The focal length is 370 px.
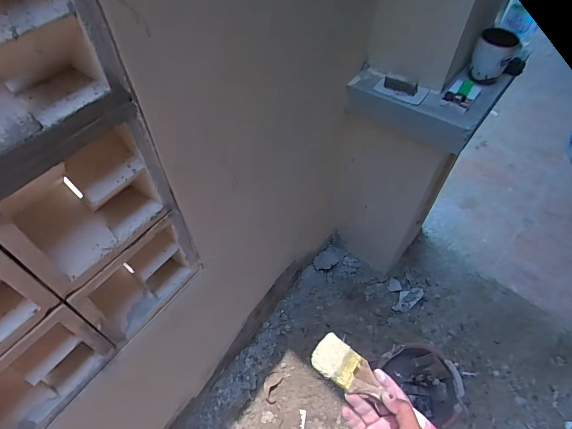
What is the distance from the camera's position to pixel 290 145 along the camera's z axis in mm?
1079

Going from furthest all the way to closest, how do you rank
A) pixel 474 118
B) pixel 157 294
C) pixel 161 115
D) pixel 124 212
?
pixel 161 115 > pixel 474 118 > pixel 157 294 > pixel 124 212

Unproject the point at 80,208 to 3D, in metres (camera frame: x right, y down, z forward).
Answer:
(-0.276, -0.008, 0.495)

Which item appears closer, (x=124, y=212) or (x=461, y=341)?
(x=124, y=212)

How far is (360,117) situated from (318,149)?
0.181m

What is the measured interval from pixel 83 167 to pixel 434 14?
2.332ft

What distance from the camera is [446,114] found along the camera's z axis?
0.799 meters

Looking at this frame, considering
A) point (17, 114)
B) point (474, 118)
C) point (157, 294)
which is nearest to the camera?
point (17, 114)

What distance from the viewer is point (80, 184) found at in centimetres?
46.7

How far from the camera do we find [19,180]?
0.365 meters

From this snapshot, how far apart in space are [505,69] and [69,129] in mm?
856

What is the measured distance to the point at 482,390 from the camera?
1272 millimetres

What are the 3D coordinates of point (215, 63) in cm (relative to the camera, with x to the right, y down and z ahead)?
(-16.6, -35.5, 86.8)

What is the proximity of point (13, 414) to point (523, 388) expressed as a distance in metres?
1.441

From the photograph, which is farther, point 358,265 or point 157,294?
point 358,265

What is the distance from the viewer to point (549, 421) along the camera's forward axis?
1.186 meters

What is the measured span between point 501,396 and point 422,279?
46.1 centimetres

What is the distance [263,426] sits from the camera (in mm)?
1207

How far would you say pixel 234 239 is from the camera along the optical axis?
3.964ft

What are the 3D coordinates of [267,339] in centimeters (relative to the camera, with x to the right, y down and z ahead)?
(-6.3, 43.5, 127.8)

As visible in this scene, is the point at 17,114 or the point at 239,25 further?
the point at 239,25

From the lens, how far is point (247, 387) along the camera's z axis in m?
1.193

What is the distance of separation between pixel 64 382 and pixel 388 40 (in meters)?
0.926
